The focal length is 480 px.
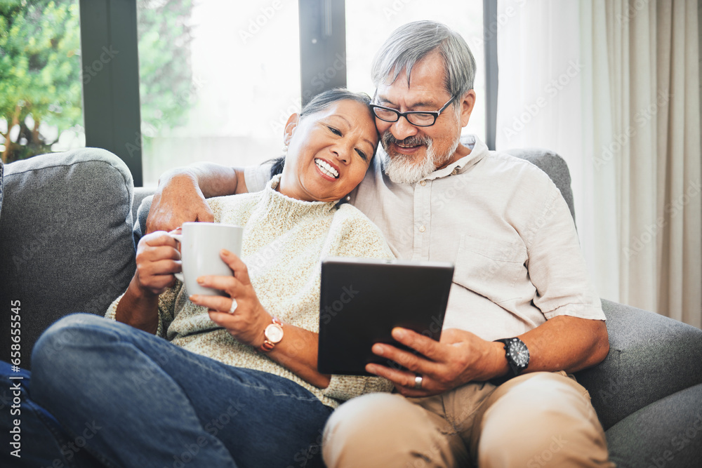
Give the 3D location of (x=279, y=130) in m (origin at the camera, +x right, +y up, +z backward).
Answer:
(-0.33, 0.48, -2.22)

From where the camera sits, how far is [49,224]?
48.3 inches

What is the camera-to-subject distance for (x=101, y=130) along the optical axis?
1.93m

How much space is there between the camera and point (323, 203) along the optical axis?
1253 millimetres

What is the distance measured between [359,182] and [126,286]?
0.68 meters

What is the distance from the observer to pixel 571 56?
234cm

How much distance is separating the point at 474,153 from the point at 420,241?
303mm

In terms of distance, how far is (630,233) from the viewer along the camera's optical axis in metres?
2.54

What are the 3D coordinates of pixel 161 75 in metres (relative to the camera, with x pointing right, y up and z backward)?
(-0.81, 0.68, -2.05)

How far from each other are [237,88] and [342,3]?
61 cm

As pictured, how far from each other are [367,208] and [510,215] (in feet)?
1.29

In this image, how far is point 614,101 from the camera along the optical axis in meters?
2.47

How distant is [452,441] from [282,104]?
169 centimetres

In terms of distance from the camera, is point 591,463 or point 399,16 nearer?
point 591,463

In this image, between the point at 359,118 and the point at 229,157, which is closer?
the point at 359,118

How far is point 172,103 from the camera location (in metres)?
2.09

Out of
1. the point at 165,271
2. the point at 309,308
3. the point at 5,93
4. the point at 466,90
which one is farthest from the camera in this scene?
the point at 5,93

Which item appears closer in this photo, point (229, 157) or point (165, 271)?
point (165, 271)

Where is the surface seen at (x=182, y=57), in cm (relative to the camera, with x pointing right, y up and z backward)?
(-73, 77, -209)

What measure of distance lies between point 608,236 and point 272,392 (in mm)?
2116

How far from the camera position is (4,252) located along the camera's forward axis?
1.21 metres

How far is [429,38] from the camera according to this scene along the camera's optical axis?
1305 mm

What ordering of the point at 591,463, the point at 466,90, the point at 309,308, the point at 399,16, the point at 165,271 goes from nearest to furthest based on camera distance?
the point at 591,463
the point at 165,271
the point at 309,308
the point at 466,90
the point at 399,16
